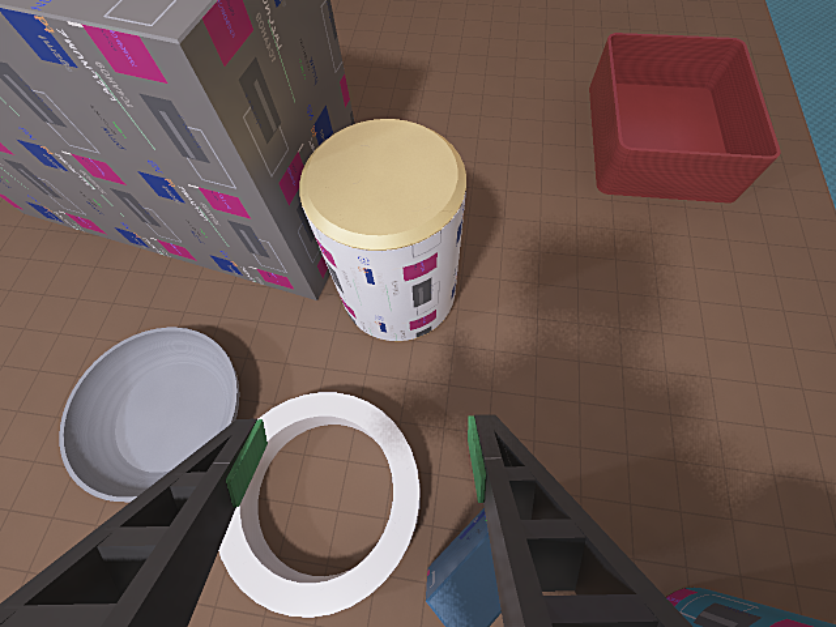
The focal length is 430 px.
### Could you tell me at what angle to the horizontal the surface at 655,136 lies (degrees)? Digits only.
0

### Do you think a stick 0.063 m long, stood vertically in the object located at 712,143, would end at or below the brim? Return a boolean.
false

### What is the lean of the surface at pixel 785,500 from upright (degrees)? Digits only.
90

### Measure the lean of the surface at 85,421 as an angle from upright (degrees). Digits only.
32

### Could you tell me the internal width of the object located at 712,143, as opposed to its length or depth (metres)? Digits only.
0.096

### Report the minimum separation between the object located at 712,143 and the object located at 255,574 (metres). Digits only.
0.226

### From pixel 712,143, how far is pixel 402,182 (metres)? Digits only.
0.287

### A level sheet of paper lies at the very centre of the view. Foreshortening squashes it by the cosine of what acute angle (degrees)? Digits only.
25

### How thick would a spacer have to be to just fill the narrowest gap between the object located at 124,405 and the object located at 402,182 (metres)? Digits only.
0.072

